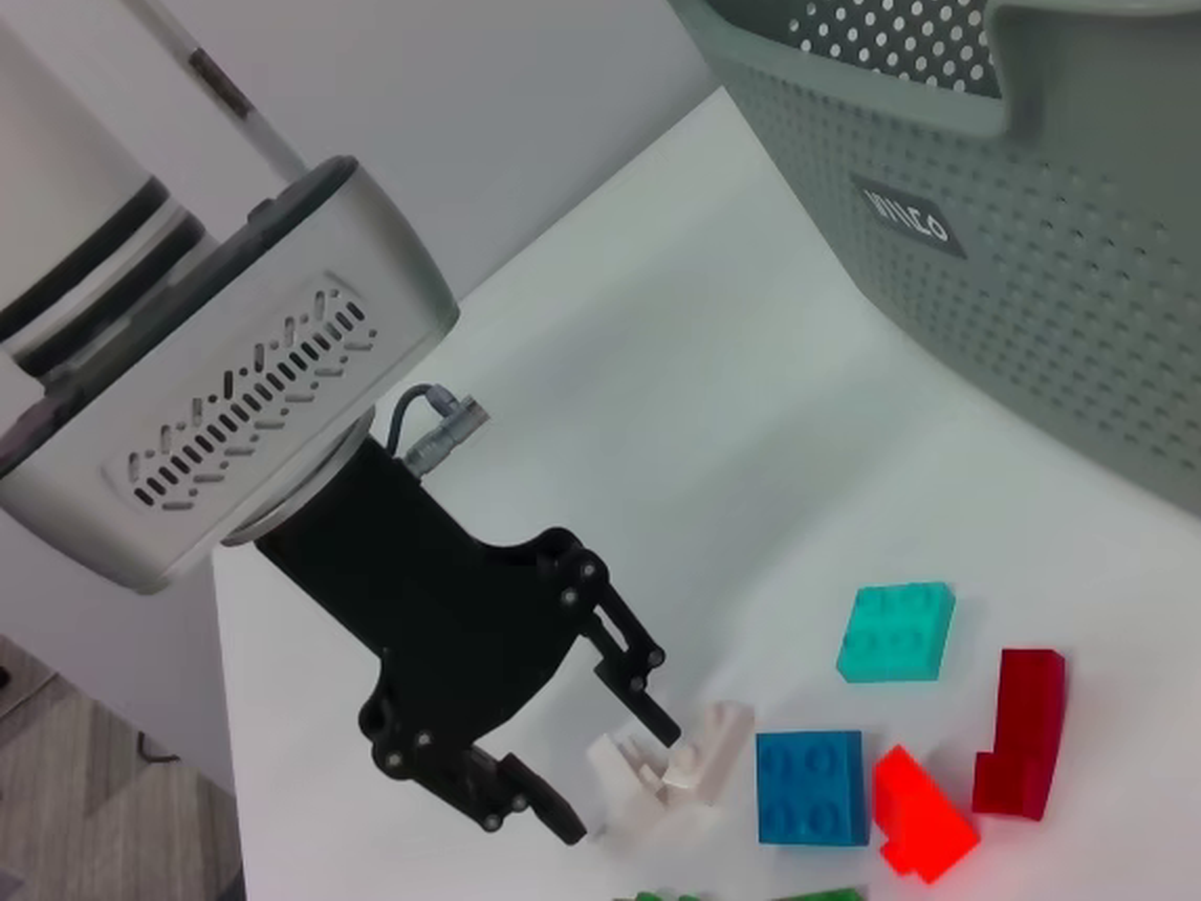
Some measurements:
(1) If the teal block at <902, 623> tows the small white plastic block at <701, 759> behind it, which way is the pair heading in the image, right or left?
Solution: Right.
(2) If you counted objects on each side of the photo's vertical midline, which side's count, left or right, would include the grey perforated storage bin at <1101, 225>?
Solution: Right.
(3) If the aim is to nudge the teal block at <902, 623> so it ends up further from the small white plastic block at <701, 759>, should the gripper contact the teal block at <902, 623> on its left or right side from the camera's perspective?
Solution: Left.
